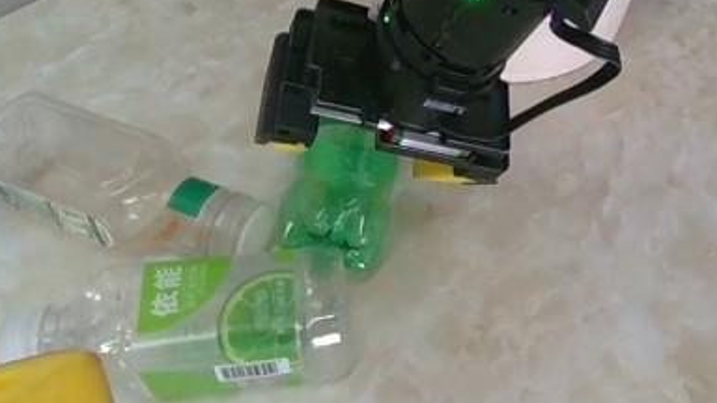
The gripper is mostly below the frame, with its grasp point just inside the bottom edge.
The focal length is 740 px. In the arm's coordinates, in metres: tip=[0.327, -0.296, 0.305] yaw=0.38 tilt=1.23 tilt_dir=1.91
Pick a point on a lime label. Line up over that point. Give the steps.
Lime label: pixel (187, 327)
Going straight down, the gripper lands: below the image
Offset right in the image ≈ -0.107 m
Offset up in the image ≈ 0.127 m
Image right, in the arm's axes = (cos(yaw), sin(yaw)) = (cos(0.38), sin(0.38)) = (0.929, 0.371)
Image up, in the arm's axes = (-sin(yaw), cos(yaw)) = (-0.371, 0.929)
Move = offset right × image right + offset up × image up = -0.107 × (0.929, 0.371) + 0.127 × (-0.371, 0.929) = (-0.147, 0.078) m
New position = tip + move = (0.327, -0.296) + (-0.147, 0.078) = (0.180, -0.218) m
Length of the move = √((-0.147)² + 0.078²) = 0.166 m
Lined up before moving (within 0.02 m)? 0.166 ≥ 0.02, so no
